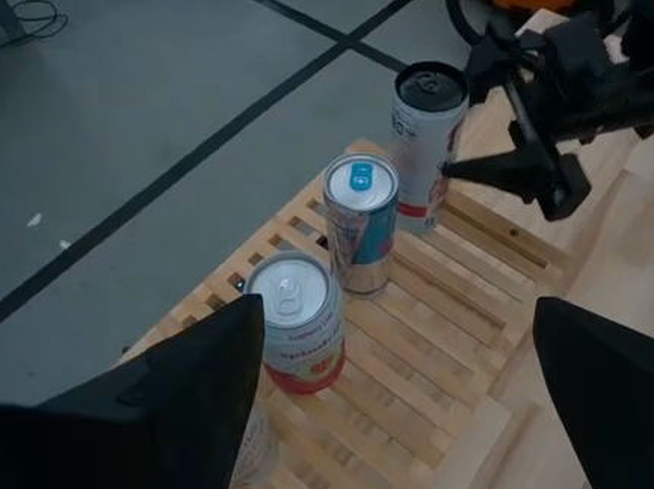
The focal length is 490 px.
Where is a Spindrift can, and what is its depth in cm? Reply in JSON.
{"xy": [429, 110], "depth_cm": 34.0}
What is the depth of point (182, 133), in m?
1.906
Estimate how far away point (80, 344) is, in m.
1.436
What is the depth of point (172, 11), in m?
2.342
